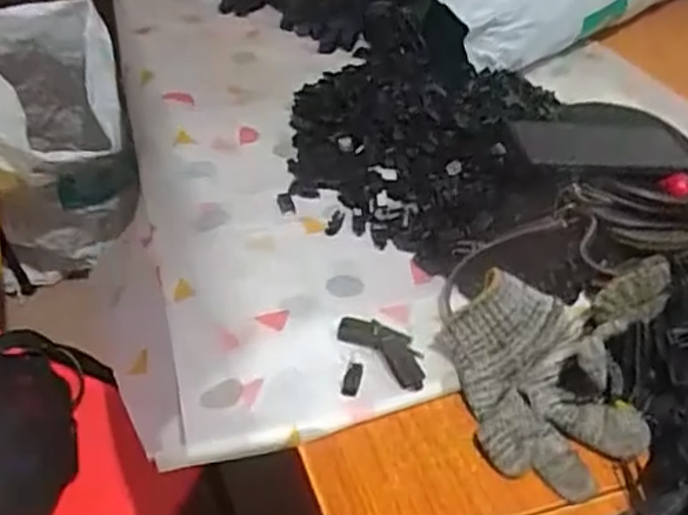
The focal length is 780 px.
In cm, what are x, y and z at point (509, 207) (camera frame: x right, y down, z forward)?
(14.9, -4.5, 69.8)

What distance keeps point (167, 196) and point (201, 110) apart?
168 millimetres

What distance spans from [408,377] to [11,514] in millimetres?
351

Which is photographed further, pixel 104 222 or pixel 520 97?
pixel 104 222

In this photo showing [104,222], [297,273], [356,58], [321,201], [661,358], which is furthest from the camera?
[104,222]

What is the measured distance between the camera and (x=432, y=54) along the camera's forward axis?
3.119ft

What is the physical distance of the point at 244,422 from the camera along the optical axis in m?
0.52

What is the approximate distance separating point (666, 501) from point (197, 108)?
63.4 centimetres

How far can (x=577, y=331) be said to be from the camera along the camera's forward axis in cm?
55.1

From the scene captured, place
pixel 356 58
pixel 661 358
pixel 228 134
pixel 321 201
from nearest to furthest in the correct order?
pixel 661 358
pixel 321 201
pixel 228 134
pixel 356 58

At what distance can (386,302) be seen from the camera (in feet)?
2.04

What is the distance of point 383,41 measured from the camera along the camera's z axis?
1.01m

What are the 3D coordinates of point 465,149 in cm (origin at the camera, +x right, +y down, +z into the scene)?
(12.5, -11.1, 79.5)

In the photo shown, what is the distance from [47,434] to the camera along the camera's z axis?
69.5 cm

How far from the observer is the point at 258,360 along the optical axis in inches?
22.39

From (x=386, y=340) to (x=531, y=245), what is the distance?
15.7 centimetres

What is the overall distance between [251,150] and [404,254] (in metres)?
0.22

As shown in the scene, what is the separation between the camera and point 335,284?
0.64 m

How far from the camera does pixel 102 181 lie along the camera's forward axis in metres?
1.19

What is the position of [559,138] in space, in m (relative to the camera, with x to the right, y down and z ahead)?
(0.205, -0.114, 0.737)

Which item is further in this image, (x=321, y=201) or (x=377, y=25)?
(x=377, y=25)

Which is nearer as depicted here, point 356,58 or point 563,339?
point 563,339
